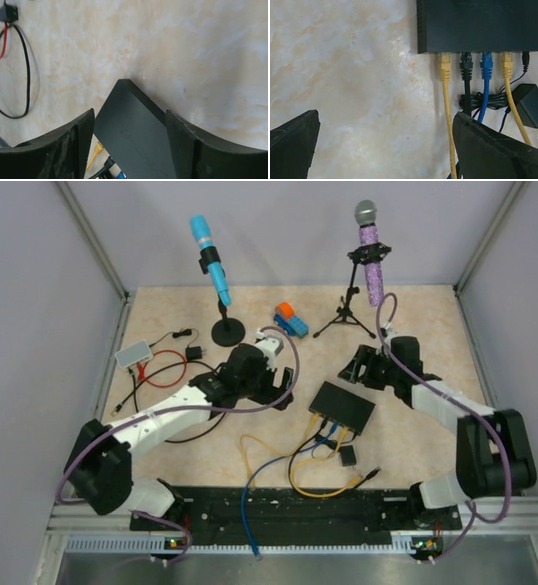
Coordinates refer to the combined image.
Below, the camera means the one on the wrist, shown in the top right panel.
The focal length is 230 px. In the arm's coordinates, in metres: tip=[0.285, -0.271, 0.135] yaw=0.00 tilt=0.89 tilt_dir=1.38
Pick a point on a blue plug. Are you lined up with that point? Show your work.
Blue plug: at (486, 65)
Going straight down, the gripper lands at: (359, 104)
Offset right in the picture ≈ 0.154 m
Offset up in the picture ≈ 0.047 m
Picture right, in the arm's axes = (cos(yaw), sin(yaw)) = (cos(0.00), sin(0.00)) = (1.000, 0.000)
Picture up, in the arm's axes = (-sin(yaw), cos(yaw)) = (0.000, 1.000)
Move = offset right · picture right + offset up · picture up = 0.154 · (1.000, 0.000) + 0.047 · (0.000, 1.000) = (0.154, 0.047) m
Target = tip + move = (0.285, -0.271) + (0.154, 0.047) = (0.439, -0.224) m
Length of the move = √(0.154² + 0.047²) = 0.161 m
Lined up (within 0.02 m)? 0.161 ≥ 0.02, so no
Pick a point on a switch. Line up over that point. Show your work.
Switch: at (479, 7)
Going straight down, the gripper lands at: (359, 104)
Offset right in the picture ≈ 0.135 m
Offset up in the picture ≈ 0.112 m
Picture right, in the arm's axes = (cos(yaw), sin(yaw)) = (cos(0.00), sin(0.00)) = (1.000, 0.000)
Picture up, in the arm's axes = (-sin(yaw), cos(yaw)) = (0.000, 1.000)
Move = offset right · picture right + offset up · picture up = 0.135 · (1.000, 0.000) + 0.112 · (0.000, 1.000) = (0.135, 0.112) m
Target = tip + move = (0.285, -0.271) + (0.135, 0.112) = (0.420, -0.159) m
Length of the move = √(0.135² + 0.112²) = 0.175 m
Lined up before moving (within 0.02 m)? 0.175 ≥ 0.02, so no
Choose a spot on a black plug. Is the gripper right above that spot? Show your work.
Black plug: at (466, 67)
Going straight down, the gripper lands at: (359, 104)
Offset right in the picture ≈ 0.125 m
Offset up in the picture ≈ 0.044 m
Picture right, in the arm's axes = (cos(yaw), sin(yaw)) = (cos(0.00), sin(0.00)) = (1.000, 0.000)
Picture up, in the arm's axes = (-sin(yaw), cos(yaw)) = (0.000, 1.000)
Move = offset right · picture right + offset up · picture up = 0.125 · (1.000, 0.000) + 0.044 · (0.000, 1.000) = (0.125, 0.044) m
Target = tip + move = (0.285, -0.271) + (0.125, 0.044) = (0.410, -0.227) m
Length of the move = √(0.125² + 0.044²) = 0.133 m
Lined up (within 0.02 m)? 0.133 ≥ 0.02, so no
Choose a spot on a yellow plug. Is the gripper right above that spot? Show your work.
Yellow plug: at (444, 66)
Going straight down, the gripper lands at: (359, 104)
Offset right in the picture ≈ 0.096 m
Offset up in the picture ≈ 0.044 m
Picture right, in the arm's axes = (cos(yaw), sin(yaw)) = (cos(0.00), sin(0.00)) = (1.000, 0.000)
Picture up, in the arm's axes = (-sin(yaw), cos(yaw)) = (0.000, 1.000)
Move = offset right · picture right + offset up · picture up = 0.096 · (1.000, 0.000) + 0.044 · (0.000, 1.000) = (0.096, 0.044) m
Target = tip + move = (0.285, -0.271) + (0.096, 0.044) = (0.381, -0.227) m
Length of the move = √(0.096² + 0.044²) = 0.106 m
Lined up (within 0.02 m)? 0.106 ≥ 0.02, so no
